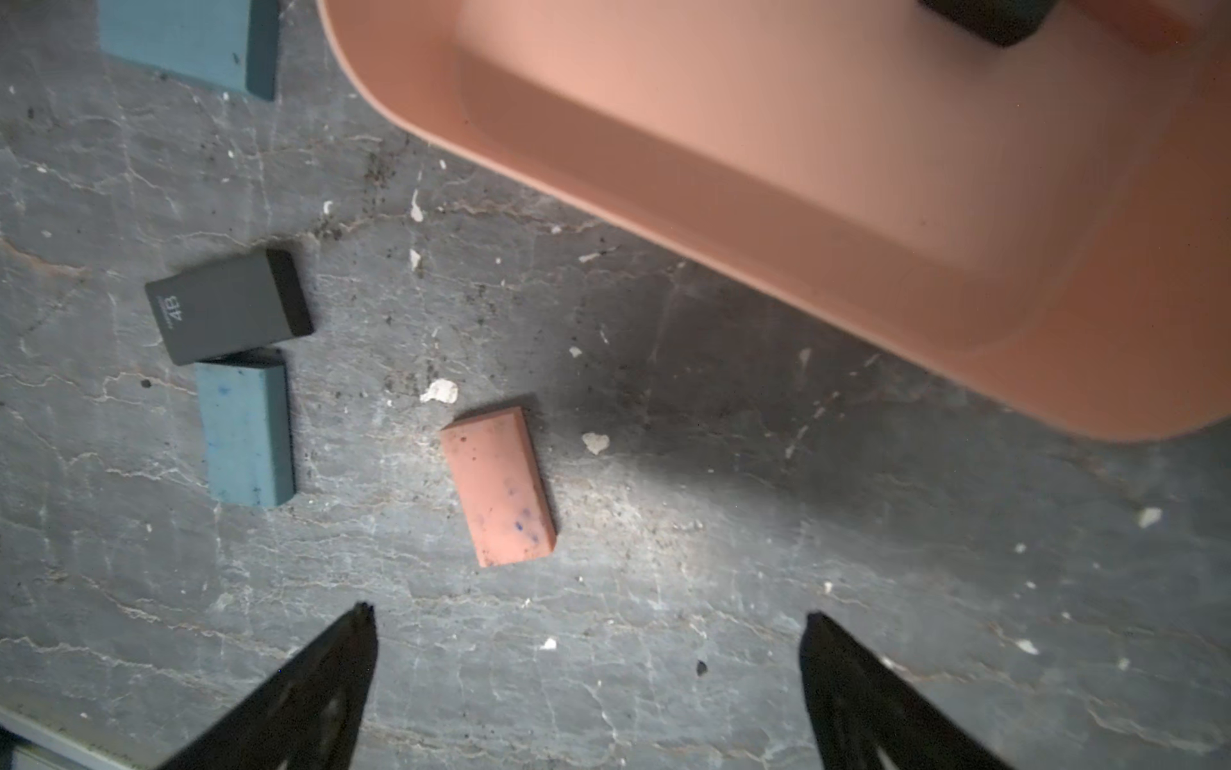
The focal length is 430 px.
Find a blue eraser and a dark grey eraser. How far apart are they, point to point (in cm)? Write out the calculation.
Blue eraser: pixel (211, 41), depth ≈ 11.8 cm
Dark grey eraser: pixel (233, 306), depth ≈ 13.2 cm
Difference across the image ≈ 6.6 cm
Depth difference = 13.2 - 11.8 = 1.4 cm
Straight-line distance = √(difference across the image² + depth difference²) = √(6.6² + 1.4²) = 6.7 cm
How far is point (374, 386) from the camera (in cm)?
14.3
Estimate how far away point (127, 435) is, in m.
0.157
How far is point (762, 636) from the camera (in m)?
0.145
